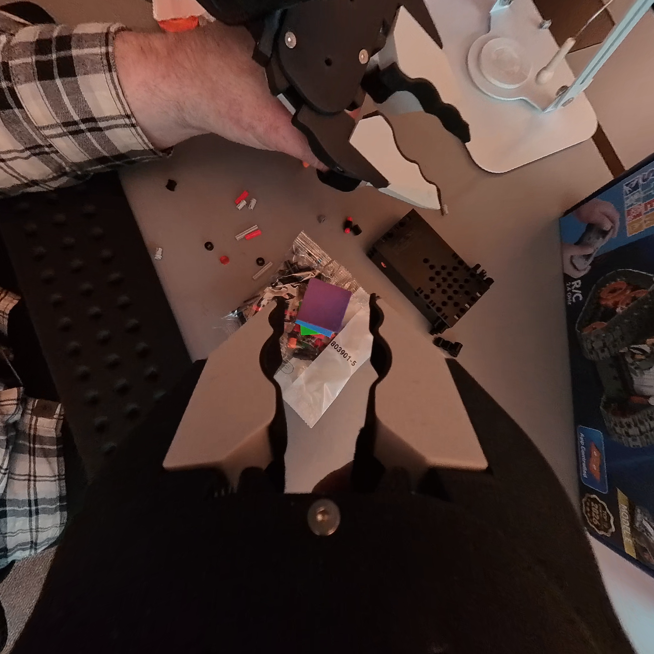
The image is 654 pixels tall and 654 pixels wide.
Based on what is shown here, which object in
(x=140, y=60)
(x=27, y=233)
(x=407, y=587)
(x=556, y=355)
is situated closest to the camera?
(x=407, y=587)

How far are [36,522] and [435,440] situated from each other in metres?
0.478

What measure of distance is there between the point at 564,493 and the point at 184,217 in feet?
1.020

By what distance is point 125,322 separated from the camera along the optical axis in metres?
0.228

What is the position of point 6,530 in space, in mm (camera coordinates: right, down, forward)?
(-356, 226, 305)

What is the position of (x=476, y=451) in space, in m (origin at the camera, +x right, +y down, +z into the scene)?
(0.035, 0.029, 0.065)

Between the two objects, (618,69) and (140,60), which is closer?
(140,60)

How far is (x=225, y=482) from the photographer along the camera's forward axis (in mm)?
64

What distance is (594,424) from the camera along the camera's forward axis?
0.251 m

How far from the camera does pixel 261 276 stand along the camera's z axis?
0.865 ft

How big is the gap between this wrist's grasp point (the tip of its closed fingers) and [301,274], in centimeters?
11.0

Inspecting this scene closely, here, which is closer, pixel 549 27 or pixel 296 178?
pixel 296 178

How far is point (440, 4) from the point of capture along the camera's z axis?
1.044 ft

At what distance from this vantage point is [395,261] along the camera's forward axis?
0.829 ft

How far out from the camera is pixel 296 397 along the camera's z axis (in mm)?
242

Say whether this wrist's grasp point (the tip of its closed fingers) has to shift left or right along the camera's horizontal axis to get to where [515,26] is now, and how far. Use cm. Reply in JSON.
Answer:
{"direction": "right", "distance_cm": 22.1}

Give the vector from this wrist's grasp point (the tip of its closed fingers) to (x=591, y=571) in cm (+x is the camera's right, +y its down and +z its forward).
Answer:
(4.4, 5.6, -10.6)

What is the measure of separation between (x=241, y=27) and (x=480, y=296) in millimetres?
257

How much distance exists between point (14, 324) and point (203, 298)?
9.94 inches

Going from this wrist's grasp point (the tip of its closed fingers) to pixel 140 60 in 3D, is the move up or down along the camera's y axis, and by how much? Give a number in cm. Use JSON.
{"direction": "up", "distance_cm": 14.4}

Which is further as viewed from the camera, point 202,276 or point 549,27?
point 549,27

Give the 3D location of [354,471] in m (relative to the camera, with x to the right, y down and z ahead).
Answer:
(0.025, 0.131, 0.248)

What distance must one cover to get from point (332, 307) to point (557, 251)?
0.964ft

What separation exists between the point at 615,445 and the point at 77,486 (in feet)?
1.809

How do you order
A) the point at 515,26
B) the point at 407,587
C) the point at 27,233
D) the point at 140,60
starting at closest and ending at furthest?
the point at 407,587
the point at 140,60
the point at 27,233
the point at 515,26

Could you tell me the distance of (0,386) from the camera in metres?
0.283

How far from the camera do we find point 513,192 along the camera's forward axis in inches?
11.85
